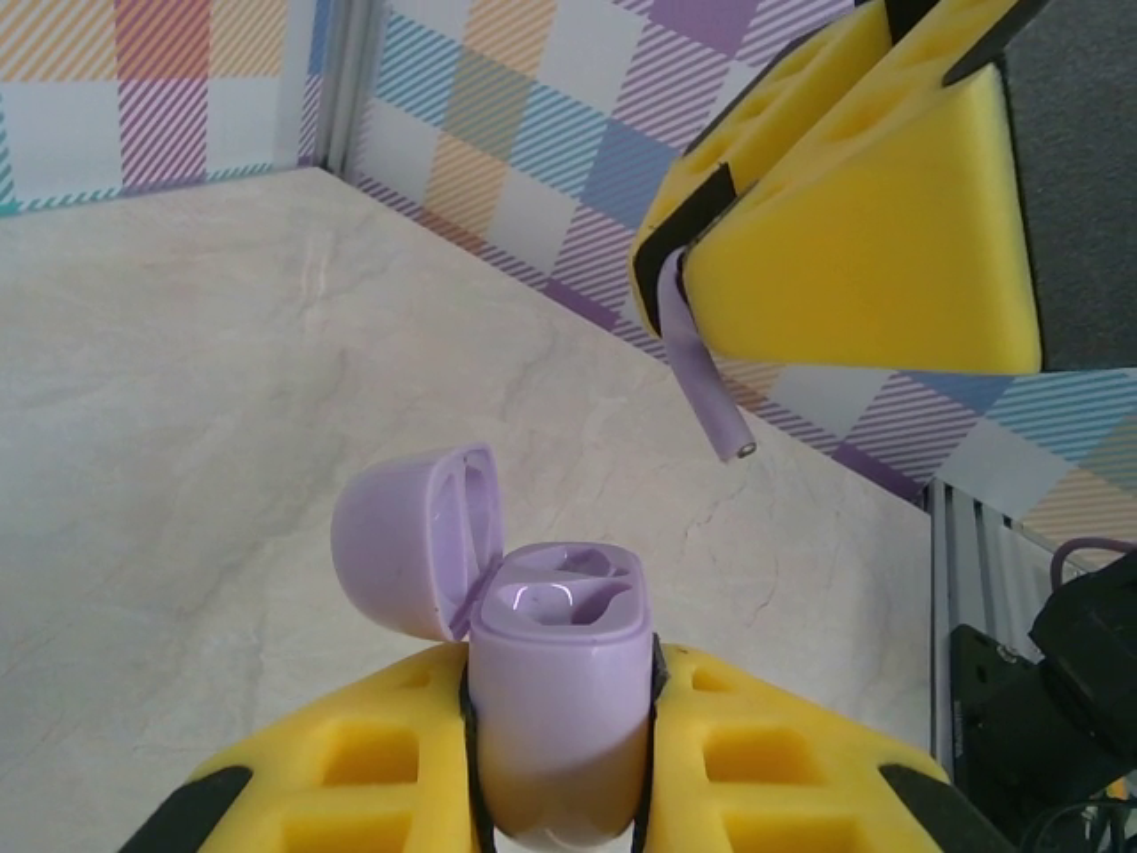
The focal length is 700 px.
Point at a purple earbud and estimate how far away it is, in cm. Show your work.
Position in the image: (699, 356)
Edges: (662, 269), (734, 458)
Apparent size = sqrt((734 - 662)^2 + (458 - 269)^2) = 202 px
Actual size: about 3.0 cm
Depth = focal length * actual size / apparent size = 700 * 3.0 / 202 = 10.4 cm
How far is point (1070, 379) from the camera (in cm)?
59.6
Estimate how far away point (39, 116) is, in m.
0.52
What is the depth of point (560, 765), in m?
0.07
